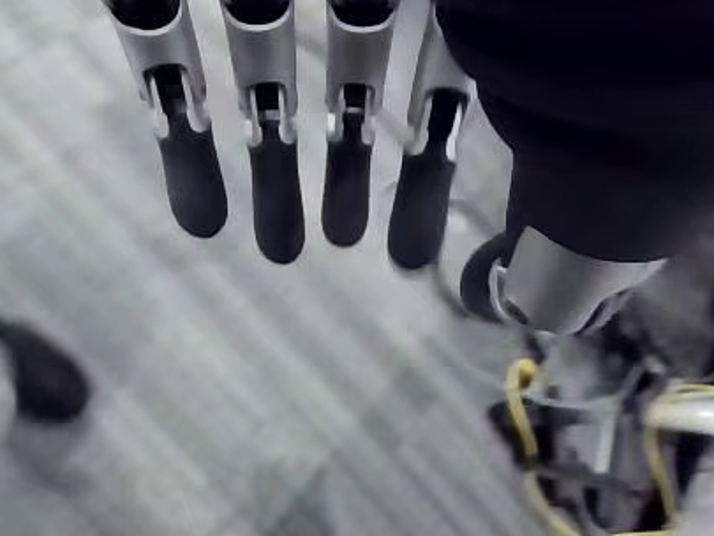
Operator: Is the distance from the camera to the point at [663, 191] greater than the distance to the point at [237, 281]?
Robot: no
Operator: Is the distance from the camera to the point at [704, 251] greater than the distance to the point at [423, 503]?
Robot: yes
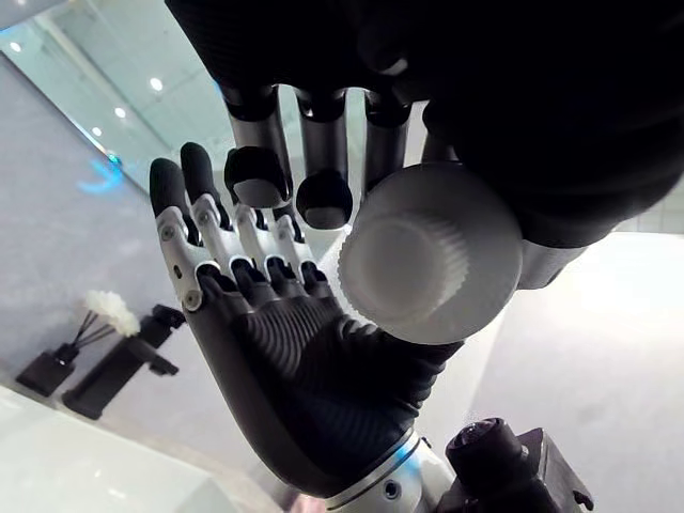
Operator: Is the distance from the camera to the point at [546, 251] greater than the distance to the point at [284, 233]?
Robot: no
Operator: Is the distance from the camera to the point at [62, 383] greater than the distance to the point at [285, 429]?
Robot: yes
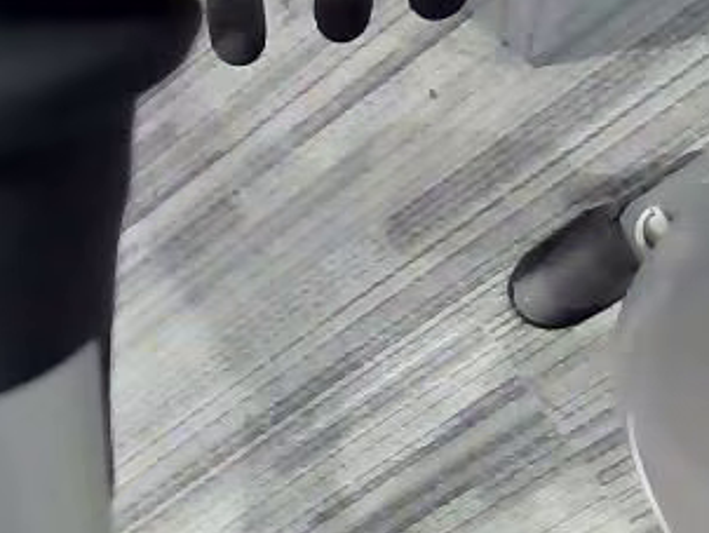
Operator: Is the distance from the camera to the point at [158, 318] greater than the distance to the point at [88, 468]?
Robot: yes
